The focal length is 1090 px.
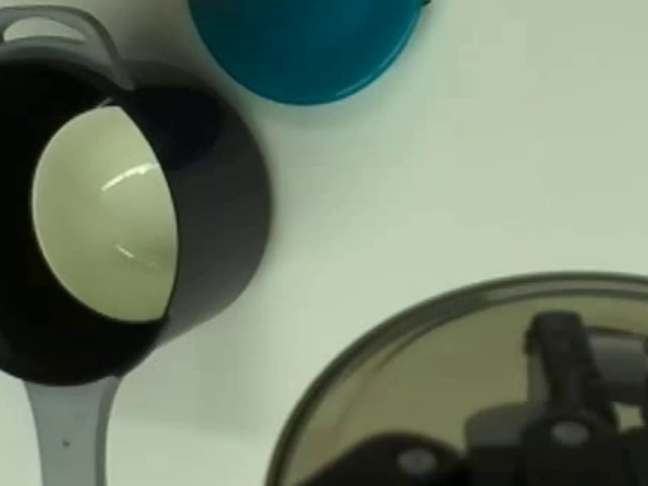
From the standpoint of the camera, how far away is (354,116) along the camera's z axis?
419 mm

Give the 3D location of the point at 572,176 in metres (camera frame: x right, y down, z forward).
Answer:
(0.090, -0.024, 0.389)

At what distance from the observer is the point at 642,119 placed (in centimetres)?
37.5

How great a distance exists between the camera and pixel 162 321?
1.244ft

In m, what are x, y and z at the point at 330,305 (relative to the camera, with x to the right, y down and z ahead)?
(0.003, 0.025, 0.439)

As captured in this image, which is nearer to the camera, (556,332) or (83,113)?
(556,332)

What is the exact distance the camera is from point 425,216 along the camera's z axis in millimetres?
415

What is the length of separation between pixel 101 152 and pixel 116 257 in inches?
1.69

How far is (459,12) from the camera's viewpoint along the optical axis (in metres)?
0.395

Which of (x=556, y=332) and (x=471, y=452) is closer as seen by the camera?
(x=471, y=452)

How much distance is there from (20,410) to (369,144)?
217 mm

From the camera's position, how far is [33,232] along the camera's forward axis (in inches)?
17.74

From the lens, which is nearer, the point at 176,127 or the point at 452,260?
the point at 176,127

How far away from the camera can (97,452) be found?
0.416m

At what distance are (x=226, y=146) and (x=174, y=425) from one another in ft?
0.457

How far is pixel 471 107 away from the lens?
15.74 inches

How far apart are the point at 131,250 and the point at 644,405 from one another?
12.29 inches

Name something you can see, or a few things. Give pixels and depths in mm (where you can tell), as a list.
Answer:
- black pot [222, 188]: 400 mm
- lid [407, 387]
